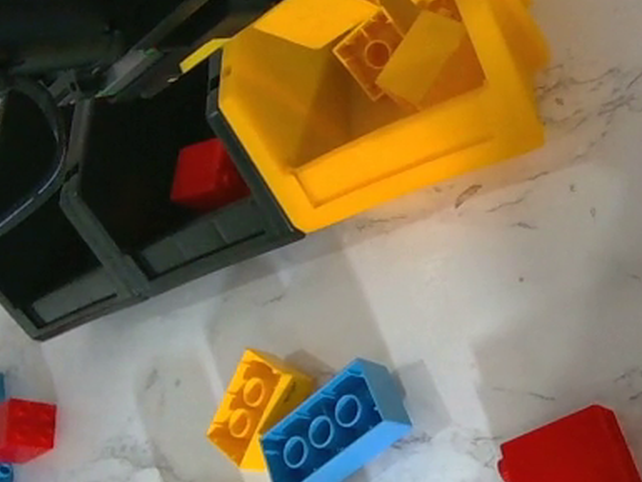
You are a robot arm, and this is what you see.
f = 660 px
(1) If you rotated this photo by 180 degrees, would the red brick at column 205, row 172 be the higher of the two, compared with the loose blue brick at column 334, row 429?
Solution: No
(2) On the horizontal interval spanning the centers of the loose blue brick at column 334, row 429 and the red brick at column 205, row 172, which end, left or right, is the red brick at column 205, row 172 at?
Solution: Left
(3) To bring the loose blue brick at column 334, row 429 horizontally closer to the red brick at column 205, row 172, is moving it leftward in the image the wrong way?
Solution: No
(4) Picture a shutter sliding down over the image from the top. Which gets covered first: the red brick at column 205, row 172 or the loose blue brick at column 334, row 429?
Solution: The red brick
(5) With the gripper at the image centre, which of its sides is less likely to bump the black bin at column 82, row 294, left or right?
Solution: Right
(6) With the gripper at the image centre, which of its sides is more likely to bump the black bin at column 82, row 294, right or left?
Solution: Left
